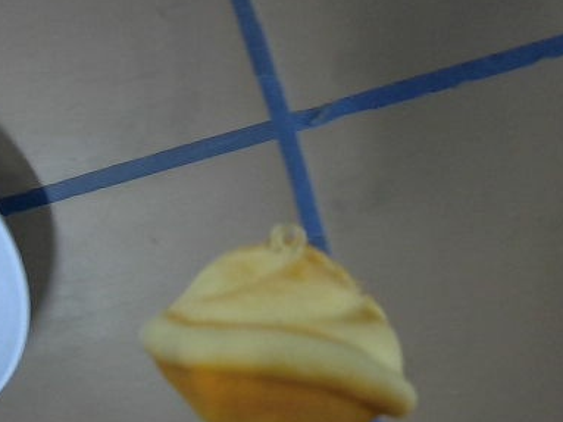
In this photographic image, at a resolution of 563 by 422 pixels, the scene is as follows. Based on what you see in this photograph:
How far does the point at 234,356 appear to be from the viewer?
0.385ft

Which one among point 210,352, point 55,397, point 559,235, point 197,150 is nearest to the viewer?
point 210,352

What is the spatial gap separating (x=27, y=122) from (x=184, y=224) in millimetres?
93

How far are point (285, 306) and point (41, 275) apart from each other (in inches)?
10.59

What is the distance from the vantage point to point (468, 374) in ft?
1.311

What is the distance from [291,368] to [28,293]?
28.3 centimetres

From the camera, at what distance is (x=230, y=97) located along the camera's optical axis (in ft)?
1.057

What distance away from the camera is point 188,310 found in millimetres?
126

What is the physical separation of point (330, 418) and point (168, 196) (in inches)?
9.31

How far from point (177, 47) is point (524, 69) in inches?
6.32

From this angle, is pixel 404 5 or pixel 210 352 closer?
pixel 210 352

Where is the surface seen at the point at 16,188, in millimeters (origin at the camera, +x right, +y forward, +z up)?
(-134, 337, 11)

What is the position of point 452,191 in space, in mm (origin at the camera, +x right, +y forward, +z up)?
(84, 350, 10)

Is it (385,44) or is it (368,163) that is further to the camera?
(368,163)

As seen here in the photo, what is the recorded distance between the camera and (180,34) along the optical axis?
0.308 meters

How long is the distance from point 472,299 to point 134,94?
208 mm

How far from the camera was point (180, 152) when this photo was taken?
33.3 centimetres

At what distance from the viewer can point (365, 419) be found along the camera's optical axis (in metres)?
0.123

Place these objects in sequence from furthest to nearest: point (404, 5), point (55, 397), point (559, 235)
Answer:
1. point (55, 397)
2. point (559, 235)
3. point (404, 5)

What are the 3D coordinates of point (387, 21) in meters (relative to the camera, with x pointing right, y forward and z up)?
(0.048, 0.311, 0.086)

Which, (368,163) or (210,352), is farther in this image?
(368,163)

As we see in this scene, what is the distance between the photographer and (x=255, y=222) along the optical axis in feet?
1.154

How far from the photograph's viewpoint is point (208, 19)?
0.305 m
